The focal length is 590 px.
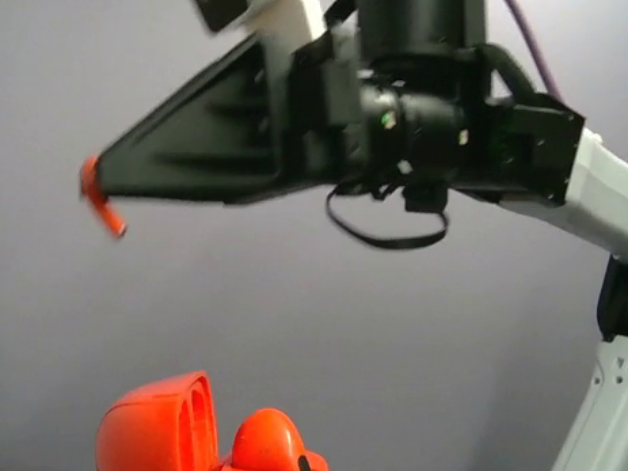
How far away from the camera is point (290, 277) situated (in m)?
0.766

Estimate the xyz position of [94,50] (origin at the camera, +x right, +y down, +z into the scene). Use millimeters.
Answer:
(-299, -251, 778)

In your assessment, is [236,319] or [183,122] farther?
[236,319]

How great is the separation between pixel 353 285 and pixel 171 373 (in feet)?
0.919

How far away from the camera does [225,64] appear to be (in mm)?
237

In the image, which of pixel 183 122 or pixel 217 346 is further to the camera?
pixel 217 346

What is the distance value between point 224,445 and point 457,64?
64.0 cm

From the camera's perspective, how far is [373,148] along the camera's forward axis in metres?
0.285

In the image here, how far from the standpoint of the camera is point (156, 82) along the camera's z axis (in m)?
0.768

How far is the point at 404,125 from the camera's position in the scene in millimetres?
293

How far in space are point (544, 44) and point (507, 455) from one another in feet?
1.625

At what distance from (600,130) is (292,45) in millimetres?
543

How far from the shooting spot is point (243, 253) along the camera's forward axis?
2.536 ft

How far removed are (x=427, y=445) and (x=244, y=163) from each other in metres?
0.624

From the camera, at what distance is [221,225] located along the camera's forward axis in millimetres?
774

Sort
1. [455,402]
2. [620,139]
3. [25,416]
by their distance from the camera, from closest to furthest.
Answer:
[620,139], [455,402], [25,416]

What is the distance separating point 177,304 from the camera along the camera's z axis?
2.600ft

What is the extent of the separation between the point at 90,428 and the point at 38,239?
28.1 cm

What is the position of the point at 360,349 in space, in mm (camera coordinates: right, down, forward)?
(57, 146, 762)

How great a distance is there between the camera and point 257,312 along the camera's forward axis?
0.777m

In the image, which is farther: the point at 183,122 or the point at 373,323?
the point at 373,323

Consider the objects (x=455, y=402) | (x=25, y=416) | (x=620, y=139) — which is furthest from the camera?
(x=25, y=416)

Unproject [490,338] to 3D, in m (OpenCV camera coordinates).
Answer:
(0.214, 0.126, 0.738)
